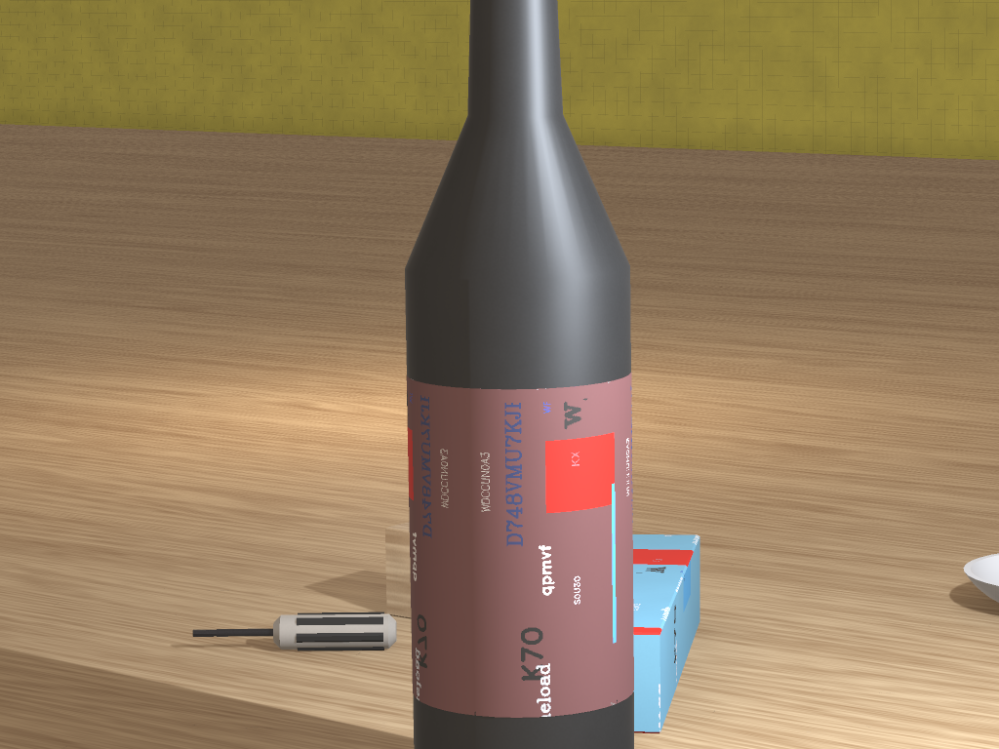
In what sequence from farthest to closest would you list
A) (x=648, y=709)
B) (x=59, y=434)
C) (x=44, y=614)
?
(x=59, y=434) → (x=44, y=614) → (x=648, y=709)

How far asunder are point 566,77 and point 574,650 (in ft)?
10.626

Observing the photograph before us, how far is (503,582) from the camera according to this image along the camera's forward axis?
3.271ft

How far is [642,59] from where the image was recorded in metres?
4.125

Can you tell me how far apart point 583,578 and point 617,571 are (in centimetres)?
1.6

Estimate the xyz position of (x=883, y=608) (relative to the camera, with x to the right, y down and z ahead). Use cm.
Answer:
(16.9, 10.3, 133.5)

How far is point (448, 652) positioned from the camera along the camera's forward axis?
3.313ft

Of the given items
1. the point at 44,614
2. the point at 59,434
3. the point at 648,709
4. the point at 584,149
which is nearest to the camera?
the point at 648,709

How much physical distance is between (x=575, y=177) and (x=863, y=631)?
364mm

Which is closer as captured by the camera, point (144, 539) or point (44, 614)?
point (44, 614)

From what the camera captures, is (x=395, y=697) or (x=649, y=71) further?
(x=649, y=71)

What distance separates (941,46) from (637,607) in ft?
9.121

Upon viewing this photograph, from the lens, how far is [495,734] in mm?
1005

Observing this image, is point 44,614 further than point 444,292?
Yes

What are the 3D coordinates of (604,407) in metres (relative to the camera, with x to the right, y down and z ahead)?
(0.035, 0.011, 1.000)

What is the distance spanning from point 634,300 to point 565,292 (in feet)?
4.793

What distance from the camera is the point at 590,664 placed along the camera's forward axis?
1.008m

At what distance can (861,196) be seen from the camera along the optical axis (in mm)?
3347

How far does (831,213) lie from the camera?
10.370ft

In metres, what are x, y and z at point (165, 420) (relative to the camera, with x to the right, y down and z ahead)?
(-0.207, 0.029, 1.877)

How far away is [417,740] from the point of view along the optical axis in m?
1.033

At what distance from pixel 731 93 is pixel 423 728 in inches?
121.33

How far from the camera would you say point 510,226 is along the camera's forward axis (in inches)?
38.85
